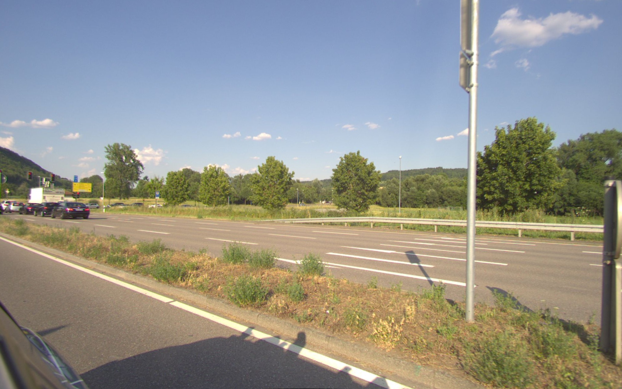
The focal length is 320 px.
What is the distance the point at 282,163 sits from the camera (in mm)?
49160

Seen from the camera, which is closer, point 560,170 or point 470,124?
point 470,124

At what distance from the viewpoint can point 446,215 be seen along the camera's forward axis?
2146cm

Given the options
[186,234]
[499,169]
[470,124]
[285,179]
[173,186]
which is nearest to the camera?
[470,124]

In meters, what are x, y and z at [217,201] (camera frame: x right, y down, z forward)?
(-15.90, 1.37, 58.18)

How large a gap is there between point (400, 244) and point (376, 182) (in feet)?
81.3

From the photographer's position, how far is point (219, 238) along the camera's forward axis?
13.5 m

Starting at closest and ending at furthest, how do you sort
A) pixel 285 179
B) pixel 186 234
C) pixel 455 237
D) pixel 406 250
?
pixel 406 250, pixel 186 234, pixel 455 237, pixel 285 179

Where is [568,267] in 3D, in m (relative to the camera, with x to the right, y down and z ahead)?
(6.48, 1.77, 7.98)

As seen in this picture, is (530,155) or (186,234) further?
(530,155)

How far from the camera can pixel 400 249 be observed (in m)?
11.0

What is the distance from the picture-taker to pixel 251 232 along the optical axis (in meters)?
17.3

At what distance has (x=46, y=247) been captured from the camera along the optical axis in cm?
918

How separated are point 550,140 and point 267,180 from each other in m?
32.4

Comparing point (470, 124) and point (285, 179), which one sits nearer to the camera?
point (470, 124)

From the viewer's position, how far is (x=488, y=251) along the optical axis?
1083 cm

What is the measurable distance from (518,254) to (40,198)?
55056 millimetres

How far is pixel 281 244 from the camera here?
38.1ft

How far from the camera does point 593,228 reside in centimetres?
1402

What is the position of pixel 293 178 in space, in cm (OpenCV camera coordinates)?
(-193, -213, 4799)

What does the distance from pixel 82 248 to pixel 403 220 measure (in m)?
15.9

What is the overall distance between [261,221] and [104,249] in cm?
2051

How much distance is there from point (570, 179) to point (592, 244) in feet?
57.9
